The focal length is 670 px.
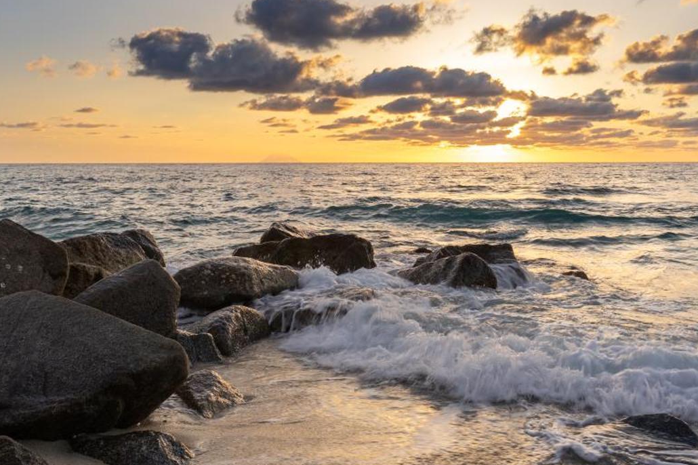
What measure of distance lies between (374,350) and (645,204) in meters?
27.3

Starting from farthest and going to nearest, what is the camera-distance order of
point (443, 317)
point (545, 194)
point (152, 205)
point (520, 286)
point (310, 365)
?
point (545, 194) → point (152, 205) → point (520, 286) → point (443, 317) → point (310, 365)

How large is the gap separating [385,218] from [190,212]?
26.2ft

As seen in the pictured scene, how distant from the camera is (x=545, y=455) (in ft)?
16.8

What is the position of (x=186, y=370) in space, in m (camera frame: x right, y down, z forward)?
(-1.27, 1.06, 5.43)

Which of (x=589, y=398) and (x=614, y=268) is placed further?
(x=614, y=268)

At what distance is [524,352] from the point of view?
732 cm

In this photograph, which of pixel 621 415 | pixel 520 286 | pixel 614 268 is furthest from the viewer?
pixel 614 268

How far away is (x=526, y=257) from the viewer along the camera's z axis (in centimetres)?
1680

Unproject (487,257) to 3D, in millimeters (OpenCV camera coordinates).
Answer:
(2839, 493, 13777)

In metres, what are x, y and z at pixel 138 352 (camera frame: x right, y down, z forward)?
(-1.57, 0.88, 5.18)

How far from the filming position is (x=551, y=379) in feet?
21.7

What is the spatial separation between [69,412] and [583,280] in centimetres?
1060

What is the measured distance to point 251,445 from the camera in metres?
5.32

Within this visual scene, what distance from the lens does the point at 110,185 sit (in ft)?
166

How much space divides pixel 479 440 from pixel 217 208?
82.9ft

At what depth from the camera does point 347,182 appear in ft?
201

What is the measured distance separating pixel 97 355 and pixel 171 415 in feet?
3.41

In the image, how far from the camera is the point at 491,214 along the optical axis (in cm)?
2794

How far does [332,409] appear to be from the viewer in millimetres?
6230

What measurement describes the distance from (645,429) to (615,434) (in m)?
0.29

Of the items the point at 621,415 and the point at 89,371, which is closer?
the point at 89,371

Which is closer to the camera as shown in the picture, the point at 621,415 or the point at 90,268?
the point at 621,415
